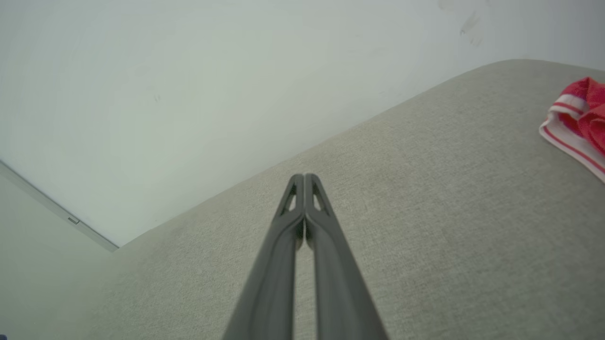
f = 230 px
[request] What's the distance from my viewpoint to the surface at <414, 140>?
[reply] 30.8 centimetres
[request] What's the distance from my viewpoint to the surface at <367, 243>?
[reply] 21.9 centimetres
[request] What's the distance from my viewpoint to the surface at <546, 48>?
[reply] 52.5 centimetres
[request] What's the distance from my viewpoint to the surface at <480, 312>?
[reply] 14.4 centimetres
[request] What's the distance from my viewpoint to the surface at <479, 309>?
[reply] 14.5 centimetres
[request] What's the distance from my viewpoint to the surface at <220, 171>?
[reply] 73.1 centimetres
